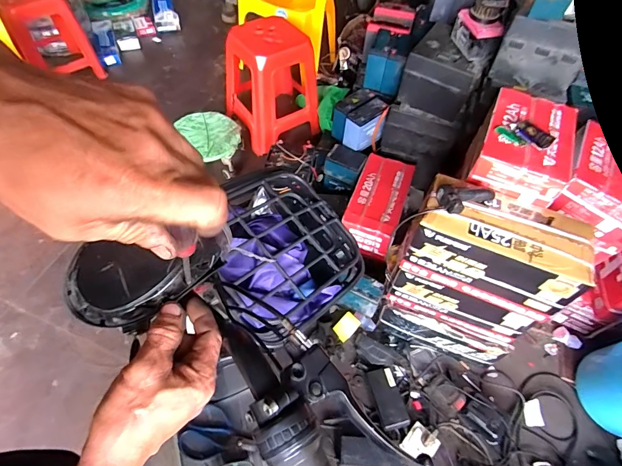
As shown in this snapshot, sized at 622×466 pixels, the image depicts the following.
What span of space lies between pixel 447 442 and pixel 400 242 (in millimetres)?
638

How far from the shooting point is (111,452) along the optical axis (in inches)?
9.89

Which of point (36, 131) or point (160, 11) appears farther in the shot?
point (160, 11)

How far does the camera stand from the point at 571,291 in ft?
2.717

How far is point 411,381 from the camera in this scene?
1.199m

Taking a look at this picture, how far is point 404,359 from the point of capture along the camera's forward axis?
4.070ft

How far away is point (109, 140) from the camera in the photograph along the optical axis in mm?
168

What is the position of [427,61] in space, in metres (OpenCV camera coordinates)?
(0.394, -0.581, 1.268)

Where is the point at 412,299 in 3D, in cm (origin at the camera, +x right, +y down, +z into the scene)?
(30.6, 19.9, 113.2)

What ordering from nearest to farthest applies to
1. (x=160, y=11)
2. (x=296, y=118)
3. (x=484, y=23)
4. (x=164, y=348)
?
1. (x=164, y=348)
2. (x=484, y=23)
3. (x=296, y=118)
4. (x=160, y=11)

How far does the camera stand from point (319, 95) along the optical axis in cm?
179.4

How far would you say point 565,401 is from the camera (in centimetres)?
118.2

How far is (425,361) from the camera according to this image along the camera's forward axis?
4.044ft

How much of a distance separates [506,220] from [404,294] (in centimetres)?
37.6

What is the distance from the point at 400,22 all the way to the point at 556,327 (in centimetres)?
130.9

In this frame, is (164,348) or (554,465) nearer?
(164,348)

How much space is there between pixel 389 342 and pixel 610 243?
69.4cm

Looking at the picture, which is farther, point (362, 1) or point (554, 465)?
point (362, 1)

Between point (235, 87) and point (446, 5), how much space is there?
963 millimetres

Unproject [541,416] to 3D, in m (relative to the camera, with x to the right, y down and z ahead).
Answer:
(0.709, 0.565, 1.154)

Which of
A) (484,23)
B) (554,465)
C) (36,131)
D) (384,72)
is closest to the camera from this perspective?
(36,131)

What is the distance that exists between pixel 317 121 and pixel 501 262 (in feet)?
3.850

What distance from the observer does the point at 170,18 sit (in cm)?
232.5
